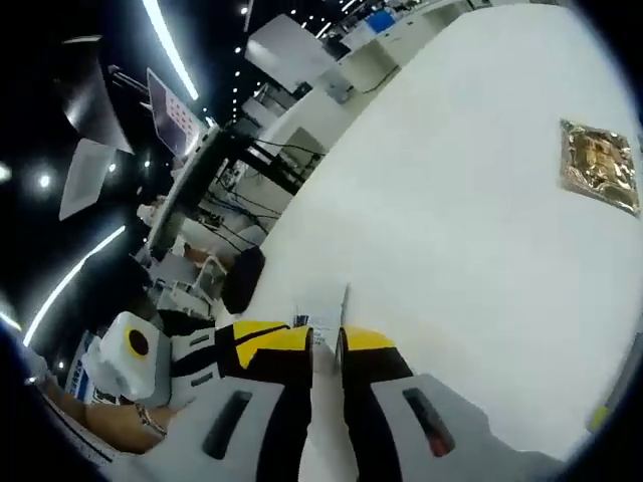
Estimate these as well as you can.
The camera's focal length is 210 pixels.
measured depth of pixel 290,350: 3.5 inches.
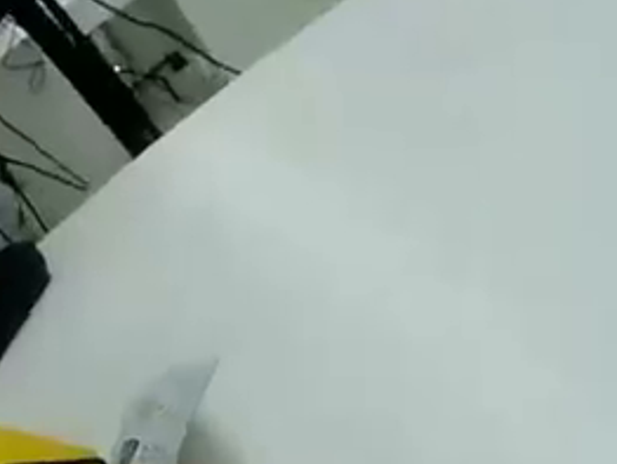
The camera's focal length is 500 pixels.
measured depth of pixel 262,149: 10.1 inches.
